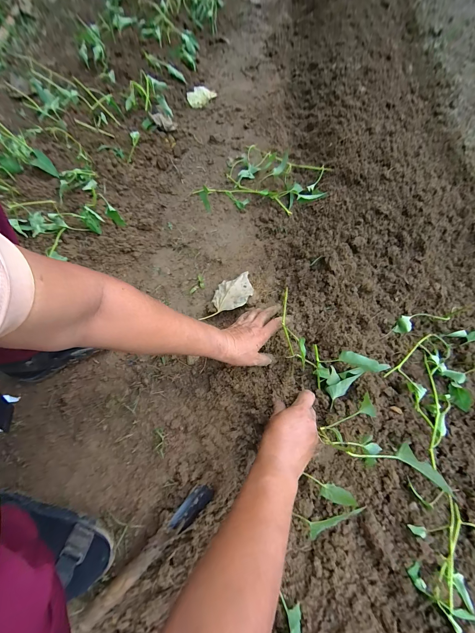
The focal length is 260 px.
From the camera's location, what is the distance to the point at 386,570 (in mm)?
401

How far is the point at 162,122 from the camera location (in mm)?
808

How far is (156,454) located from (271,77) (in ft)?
4.077

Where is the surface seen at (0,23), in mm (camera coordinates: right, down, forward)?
(-1091, -1348, 1165)

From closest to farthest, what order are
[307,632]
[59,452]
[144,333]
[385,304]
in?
[144,333], [307,632], [59,452], [385,304]

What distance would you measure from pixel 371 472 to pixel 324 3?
1.660 meters

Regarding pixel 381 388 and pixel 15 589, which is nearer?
pixel 15 589

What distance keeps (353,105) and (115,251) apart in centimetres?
80.6

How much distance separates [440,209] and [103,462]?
0.900 metres

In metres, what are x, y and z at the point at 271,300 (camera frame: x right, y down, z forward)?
(0.072, -0.035, 0.580)

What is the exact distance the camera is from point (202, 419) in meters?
0.493

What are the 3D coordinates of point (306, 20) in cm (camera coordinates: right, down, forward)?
(28.5, -123.8, 109.3)

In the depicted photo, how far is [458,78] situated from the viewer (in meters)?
0.969

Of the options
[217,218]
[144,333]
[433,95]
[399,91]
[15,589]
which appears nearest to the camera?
[15,589]

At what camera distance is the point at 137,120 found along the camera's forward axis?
800 mm

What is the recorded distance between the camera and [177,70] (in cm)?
90.7

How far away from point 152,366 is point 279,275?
0.346 metres

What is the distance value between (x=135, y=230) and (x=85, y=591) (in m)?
0.702

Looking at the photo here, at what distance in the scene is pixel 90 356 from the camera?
557mm

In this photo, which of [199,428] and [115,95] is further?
[115,95]

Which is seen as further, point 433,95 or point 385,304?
point 433,95

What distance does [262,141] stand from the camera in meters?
0.798

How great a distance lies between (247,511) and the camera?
268 mm
